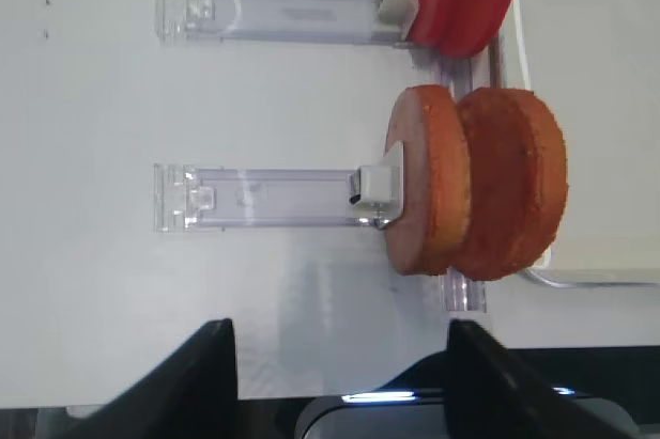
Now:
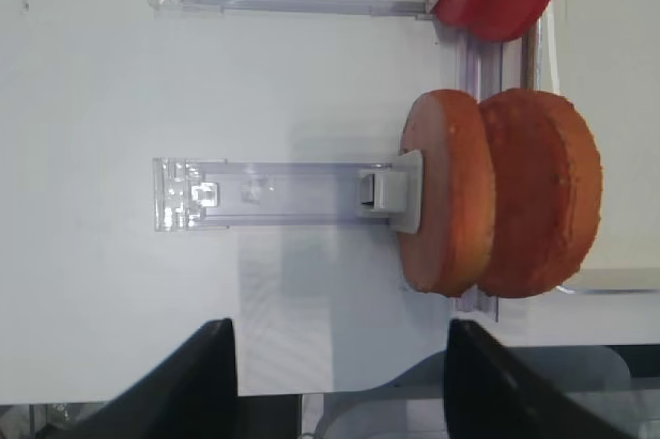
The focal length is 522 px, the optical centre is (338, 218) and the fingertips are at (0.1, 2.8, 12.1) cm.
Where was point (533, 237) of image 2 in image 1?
[509, 210]
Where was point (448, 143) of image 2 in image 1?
[424, 123]
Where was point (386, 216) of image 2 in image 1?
[374, 213]
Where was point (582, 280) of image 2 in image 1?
[563, 274]
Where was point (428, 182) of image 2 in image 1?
[409, 167]
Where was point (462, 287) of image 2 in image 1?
[446, 260]
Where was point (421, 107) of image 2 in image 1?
[400, 104]
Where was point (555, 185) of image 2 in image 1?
[523, 156]
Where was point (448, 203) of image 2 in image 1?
[427, 170]
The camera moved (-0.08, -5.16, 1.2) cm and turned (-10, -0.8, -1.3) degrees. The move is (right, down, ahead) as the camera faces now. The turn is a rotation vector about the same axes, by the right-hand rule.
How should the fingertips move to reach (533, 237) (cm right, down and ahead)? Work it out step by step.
Match in image 1: (509, 210)
Lens distortion: small
Corrected for the turn = (509, 210) rotated by (10, 0.8, 1.3) degrees = (521, 122)
Disparity in y = 122 - 237 = -115 px
Pixels from centre = 122 - 218 = -96 px
Depth = (focal length * move down - pixels from centre * move ahead) / disparity = (522 * (-5.16) - (-96) * 1.2) / (-115) = (-2693.52 - (-115.2)) / (-115) = -2578.32 / (-115) = 22.4 cm
Right of the camera = (x - centre x) * depth / focal length = (533 - 338) * 22.4 / 522 = 8.4 cm
Down from the camera = (y - centre y) * depth / focal length = (237 - 218) * 22.4 / 522 = 0.8 cm
Offset = (right, down, depth) - fingertips = (8.4, 0.8, 22.4) - (0.1, 2.8, 12.1) = (8.3, -2.0, 10.3) cm
Is that point where the fingertips would close? no
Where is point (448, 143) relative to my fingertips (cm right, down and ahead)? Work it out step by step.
Match in image 1: (424, 123)
Lens distortion: small
Corrected for the turn = (424, 123) rotated by (10, 0.8, 1.3) degrees = (439, 27)
Disparity in y = 27 - 143 = -116 px
Pixels from centre = 27 - 218 = -191 px
Depth = (focal length * move down - pixels from centre * move ahead) / disparity = (522 * (-5.16) - (-191) * 1.2) / (-116) = (-2693.52 - (-229.2)) / (-116) = -2464.32 / (-116) = 21.2 cm
Right of the camera = (x - centre x) * depth / focal length = (448 - 338) * 21.2 / 522 = 4.5 cm
Down from the camera = (y - centre y) * depth / focal length = (143 - 218) * 21.2 / 522 = -3.0 cm
Offset = (right, down, depth) - fingertips = (4.5, -3.0, 21.2) - (0.1, 2.8, 12.1) = (4.4, -5.8, 9.1) cm
Is that point where the fingertips would close? no
